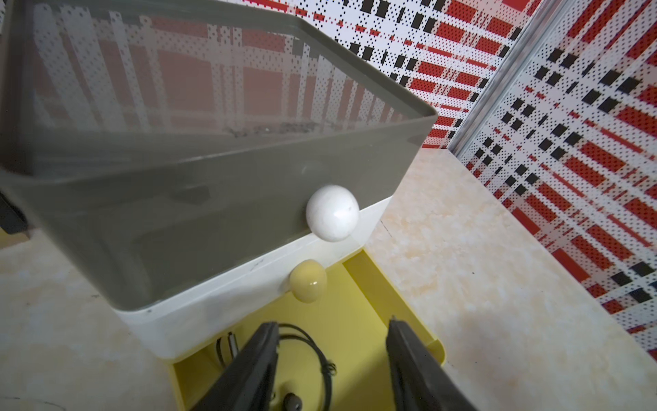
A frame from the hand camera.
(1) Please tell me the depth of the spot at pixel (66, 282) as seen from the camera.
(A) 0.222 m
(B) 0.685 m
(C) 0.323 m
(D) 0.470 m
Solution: A
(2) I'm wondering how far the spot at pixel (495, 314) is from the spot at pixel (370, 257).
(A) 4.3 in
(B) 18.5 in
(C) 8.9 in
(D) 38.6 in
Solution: C
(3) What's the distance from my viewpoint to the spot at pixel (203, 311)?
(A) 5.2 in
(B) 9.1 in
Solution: A
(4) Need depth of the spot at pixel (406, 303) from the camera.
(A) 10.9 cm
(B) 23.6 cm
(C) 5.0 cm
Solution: B
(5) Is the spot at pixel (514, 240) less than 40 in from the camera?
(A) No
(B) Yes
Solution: B
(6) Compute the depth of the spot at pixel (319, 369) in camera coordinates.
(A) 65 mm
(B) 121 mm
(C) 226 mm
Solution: C
